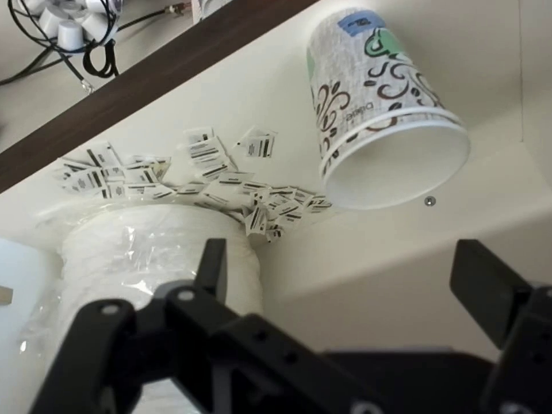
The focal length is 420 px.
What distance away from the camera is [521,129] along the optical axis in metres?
0.463

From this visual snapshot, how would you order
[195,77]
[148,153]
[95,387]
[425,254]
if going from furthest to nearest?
[425,254], [148,153], [195,77], [95,387]

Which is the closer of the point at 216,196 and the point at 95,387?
the point at 95,387

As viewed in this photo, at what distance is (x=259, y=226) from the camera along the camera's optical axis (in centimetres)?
54.5

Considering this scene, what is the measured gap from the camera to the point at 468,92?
394 millimetres

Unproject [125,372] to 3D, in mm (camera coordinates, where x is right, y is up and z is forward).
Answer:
(-38, -42, 104)

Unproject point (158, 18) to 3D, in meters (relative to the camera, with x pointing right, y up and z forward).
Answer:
(-0.247, 0.396, 0.878)

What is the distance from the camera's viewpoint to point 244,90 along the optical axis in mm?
341

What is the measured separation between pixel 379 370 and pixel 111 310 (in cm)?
6.5

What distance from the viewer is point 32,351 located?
0.443 m

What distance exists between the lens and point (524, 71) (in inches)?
15.00

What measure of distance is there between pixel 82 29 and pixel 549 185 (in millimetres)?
729

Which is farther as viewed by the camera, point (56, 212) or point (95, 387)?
point (56, 212)

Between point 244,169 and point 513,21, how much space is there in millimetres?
259

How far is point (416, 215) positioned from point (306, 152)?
0.602 ft

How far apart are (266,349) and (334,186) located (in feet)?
0.603

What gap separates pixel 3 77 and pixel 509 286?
1.212 m

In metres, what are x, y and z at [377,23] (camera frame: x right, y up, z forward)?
(0.066, 0.119, 0.278)

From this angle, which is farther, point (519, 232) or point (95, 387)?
point (519, 232)

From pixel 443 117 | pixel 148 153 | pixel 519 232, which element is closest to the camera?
pixel 443 117

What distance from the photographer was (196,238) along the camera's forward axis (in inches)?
17.71

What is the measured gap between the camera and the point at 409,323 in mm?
494

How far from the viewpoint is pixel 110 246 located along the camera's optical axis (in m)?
0.426
